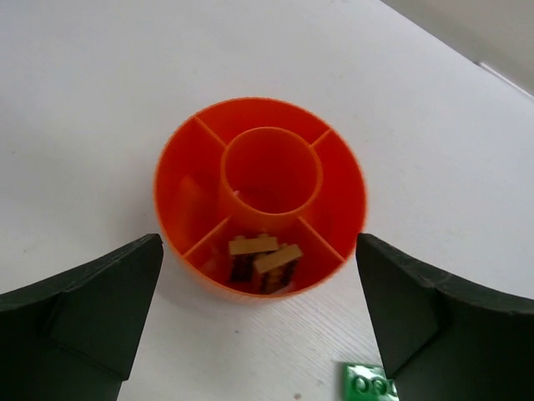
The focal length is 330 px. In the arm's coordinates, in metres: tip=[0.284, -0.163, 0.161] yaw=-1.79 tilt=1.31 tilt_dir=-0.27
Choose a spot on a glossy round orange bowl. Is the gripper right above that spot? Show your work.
Glossy round orange bowl: at (179, 184)
Spot straight below the gripper: (235, 281)
Gap right in the image ≈ -0.049 m
Gap up in the image ≈ 0.082 m
Image right, in the arm's axes = (cos(yaw), sin(yaw)) = (cos(-1.79), sin(-1.79)) = (-0.217, -0.976)
Image up, in the arm's axes = (-sin(yaw), cos(yaw)) = (0.976, -0.217)
Move = gap right × image right + gap up × image up = -0.049 × (-0.217, -0.976) + 0.082 × (0.976, -0.217) = (0.091, 0.030) m
Target = tip + move = (0.284, -0.163) + (0.091, 0.030) = (0.375, -0.133) m
Distance to move = √(0.091² + 0.030²) = 0.096 m
Lined up (within 0.02 m)? 0.096 ≥ 0.02, so no
